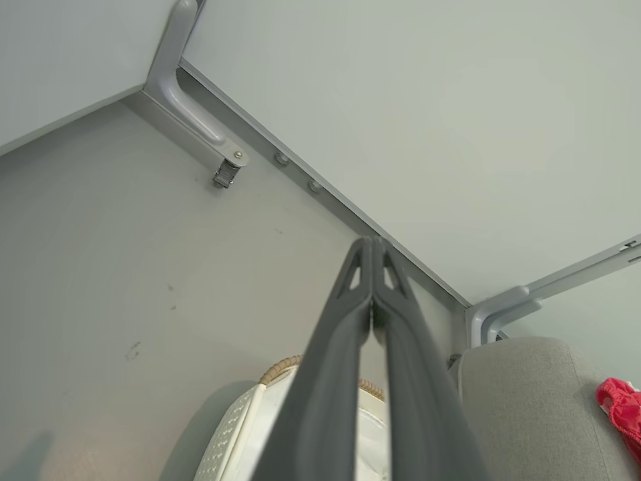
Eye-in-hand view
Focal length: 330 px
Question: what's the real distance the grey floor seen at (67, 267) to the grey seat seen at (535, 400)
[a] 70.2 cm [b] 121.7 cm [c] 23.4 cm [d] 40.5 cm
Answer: a

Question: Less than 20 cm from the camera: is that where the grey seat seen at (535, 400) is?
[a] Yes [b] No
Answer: b

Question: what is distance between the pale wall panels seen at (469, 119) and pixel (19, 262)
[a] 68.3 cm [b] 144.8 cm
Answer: a

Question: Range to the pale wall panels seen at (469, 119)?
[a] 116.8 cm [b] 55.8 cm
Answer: b

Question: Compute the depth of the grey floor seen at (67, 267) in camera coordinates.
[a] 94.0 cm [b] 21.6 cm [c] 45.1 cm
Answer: c

